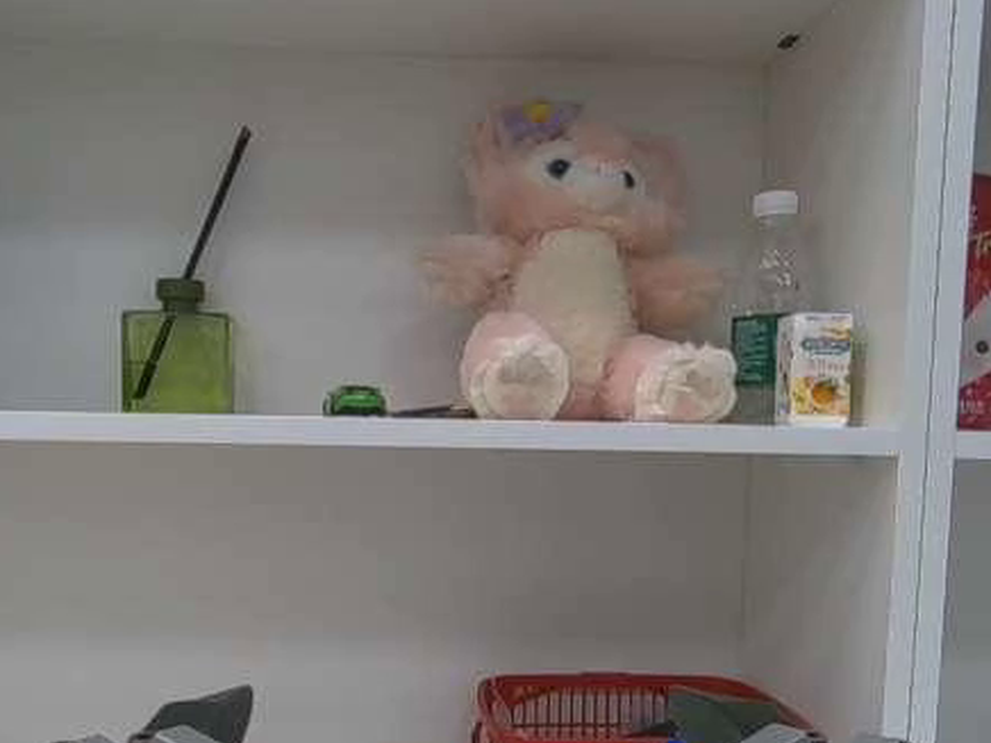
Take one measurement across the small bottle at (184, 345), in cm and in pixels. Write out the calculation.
Actual size ≈ 8.9 cm
Opposite edges: (123, 345), (230, 345)
Apparent size = 230 − 123 = 107 px
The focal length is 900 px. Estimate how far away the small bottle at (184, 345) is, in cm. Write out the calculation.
Distance from the camera = focal length × actual size ÷ apparent size = 900 × 8.9 ÷ 107 = 74.9 cm
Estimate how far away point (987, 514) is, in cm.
83.4
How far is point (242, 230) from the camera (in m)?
0.782
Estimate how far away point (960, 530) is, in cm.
83.4
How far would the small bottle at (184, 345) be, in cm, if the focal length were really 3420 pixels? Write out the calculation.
Distance from the camera = focal length × actual size ÷ apparent size = 3420 × 8.9 ÷ 107 = 284.5 cm
